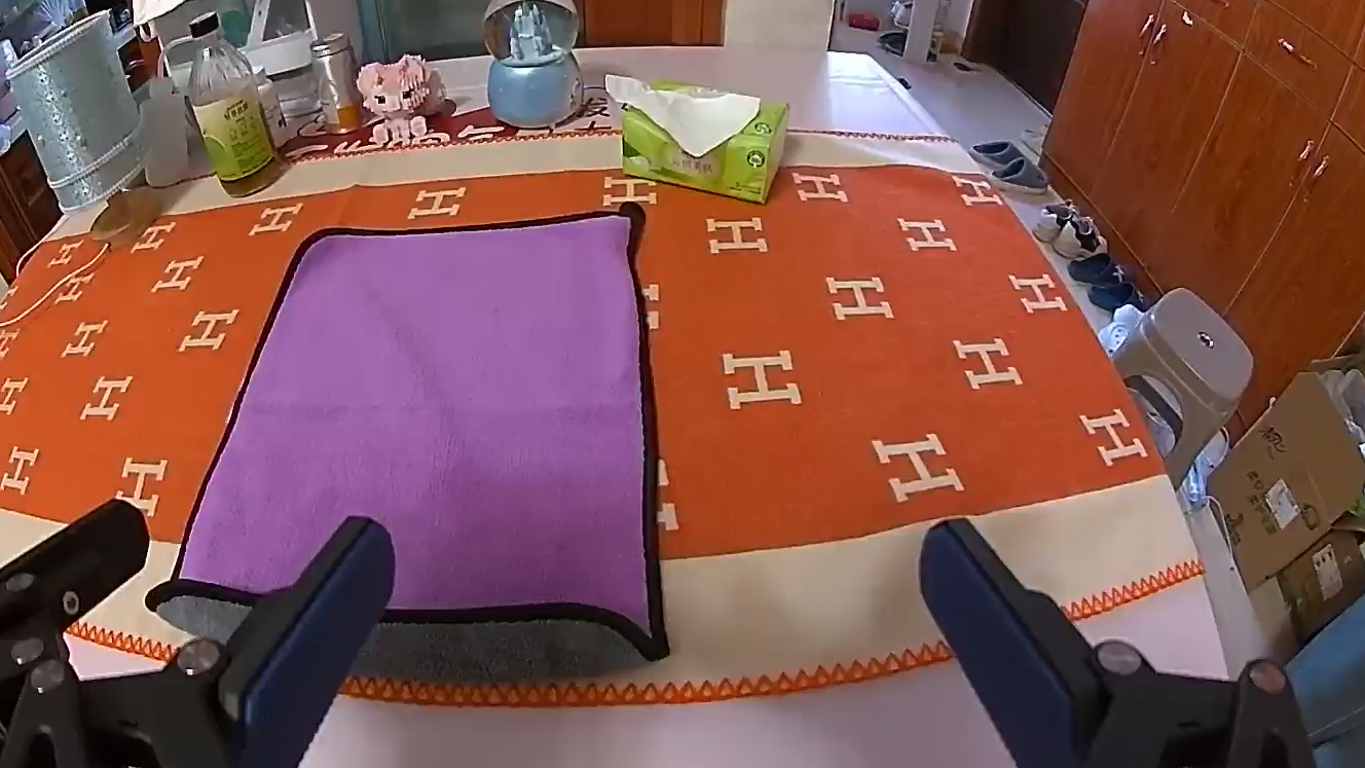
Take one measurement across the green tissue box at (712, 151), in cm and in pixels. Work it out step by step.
Real size ≈ 14.0 cm
Opposite edges: (622, 151), (782, 151)
Apparent size = 782 − 622 = 160 px
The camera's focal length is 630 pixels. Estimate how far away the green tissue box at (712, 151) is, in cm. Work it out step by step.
Depth = focal length × real size ÷ apparent size = 630 × 14.0 ÷ 160 = 55.1 cm
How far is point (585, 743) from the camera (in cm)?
25.1
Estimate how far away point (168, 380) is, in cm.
38.6
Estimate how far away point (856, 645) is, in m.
0.282
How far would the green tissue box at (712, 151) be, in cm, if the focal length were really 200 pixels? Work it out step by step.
Depth = focal length × real size ÷ apparent size = 200 × 14.0 ÷ 160 = 17.5 cm
